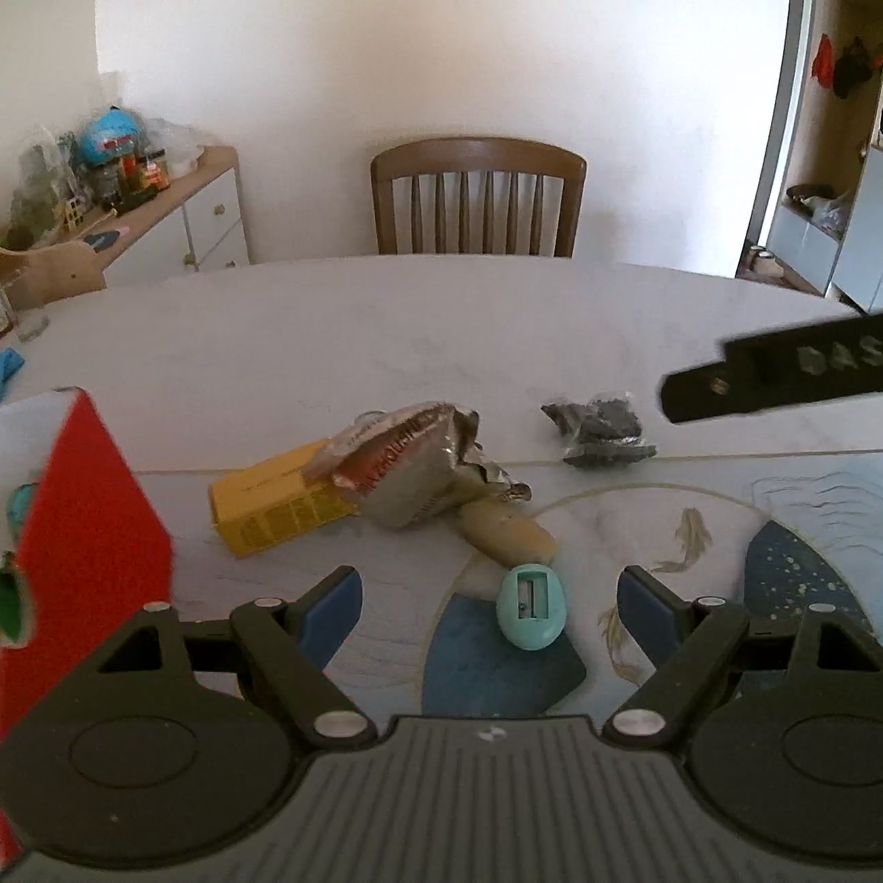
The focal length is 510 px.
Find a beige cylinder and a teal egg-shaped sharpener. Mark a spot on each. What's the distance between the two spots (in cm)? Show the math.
Beige cylinder: pixel (507, 534), depth ≈ 23.9 cm
Teal egg-shaped sharpener: pixel (530, 606), depth ≈ 20.7 cm
Difference in the image plane ≈ 2.7 cm
Depth difference = 23.9 − 20.7 = 3.2 cm
Total distance = √(difference in the image plane² + depth difference²) = √(2.7² + 3.2²) = 4.2 cm
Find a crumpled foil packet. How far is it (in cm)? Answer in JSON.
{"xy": [407, 468], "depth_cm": 21.6}
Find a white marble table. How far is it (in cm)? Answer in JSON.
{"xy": [374, 326], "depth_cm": 39.6}
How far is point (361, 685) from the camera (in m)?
0.195
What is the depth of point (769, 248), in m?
2.525
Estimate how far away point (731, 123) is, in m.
0.937
